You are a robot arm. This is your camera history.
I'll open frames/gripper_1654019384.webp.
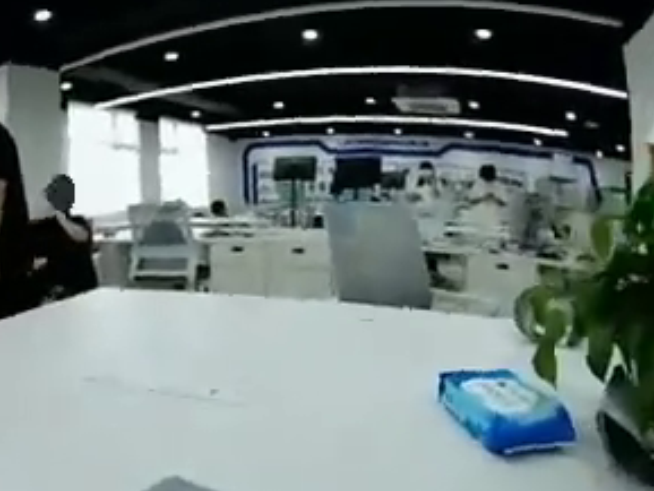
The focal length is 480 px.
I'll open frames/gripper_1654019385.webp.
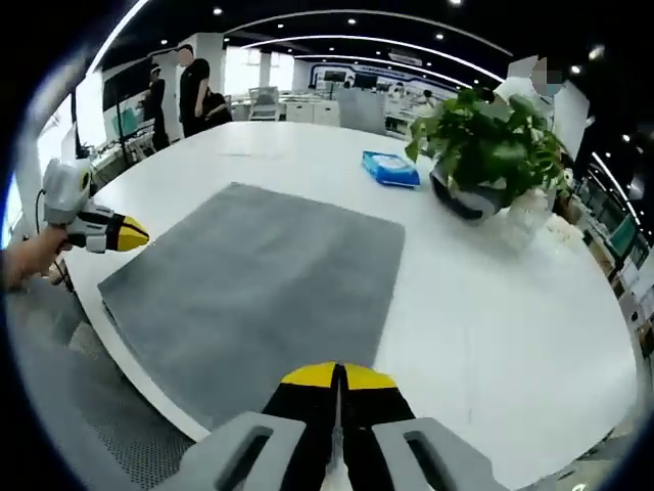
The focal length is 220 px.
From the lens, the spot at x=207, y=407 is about 13 cm away.
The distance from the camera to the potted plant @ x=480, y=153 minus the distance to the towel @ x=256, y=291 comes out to 6 cm.
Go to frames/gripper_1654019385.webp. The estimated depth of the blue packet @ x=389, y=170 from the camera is 45 cm.
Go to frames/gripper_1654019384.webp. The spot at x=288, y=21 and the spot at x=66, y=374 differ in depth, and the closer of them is the spot at x=66, y=374.
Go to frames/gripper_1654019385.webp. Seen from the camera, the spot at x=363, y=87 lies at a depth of 378 cm.
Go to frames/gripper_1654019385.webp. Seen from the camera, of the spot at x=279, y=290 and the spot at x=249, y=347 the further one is the spot at x=279, y=290.
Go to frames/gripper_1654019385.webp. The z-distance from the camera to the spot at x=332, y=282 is 25 cm.
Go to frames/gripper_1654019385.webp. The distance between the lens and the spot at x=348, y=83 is 374 cm.
